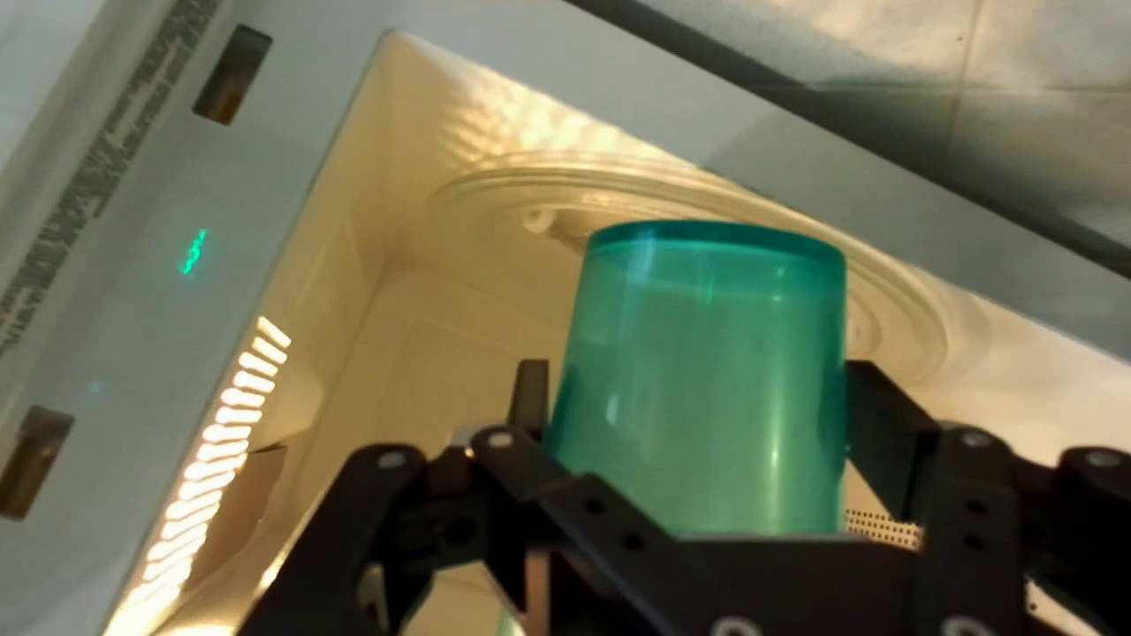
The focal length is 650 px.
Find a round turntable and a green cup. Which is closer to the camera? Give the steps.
Round turntable: at (498, 189), depth ≈ 24.8 cm
Green cup: at (698, 389), depth ≈ 14.4 cm
Compare the depths: 14.4 < 24.8
Closer to the camera: green cup
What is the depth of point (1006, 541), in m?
0.086
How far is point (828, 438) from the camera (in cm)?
14.7
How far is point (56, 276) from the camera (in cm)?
14.2
